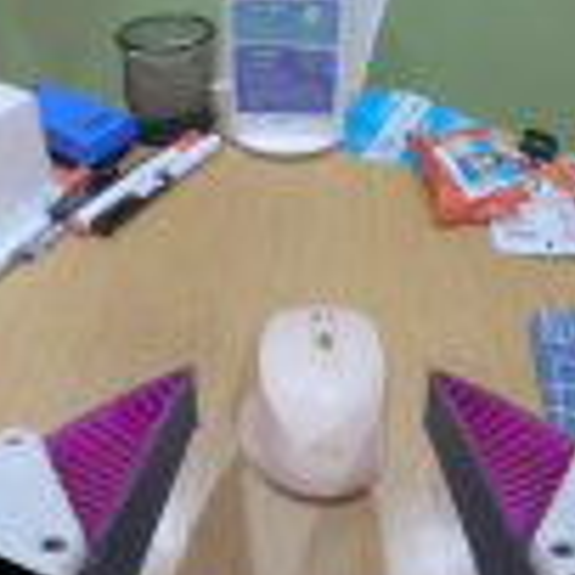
farther target (the surface at 42,149, the surface at 391,160) ... the surface at 391,160
range the surface at 160,126 to the surface at 329,81 ... 6.0 in
closer one (the surface at 431,160, the surface at 324,572) ... the surface at 324,572
line length the surface at 431,160 to the surface at 324,572 ... 12.5 in
the surface at 273,109 camera range ... 15.8 in
measured depth of the surface at 329,81 ... 15.0 in
d(the surface at 273,109, the surface at 42,149) ... 7.7 in
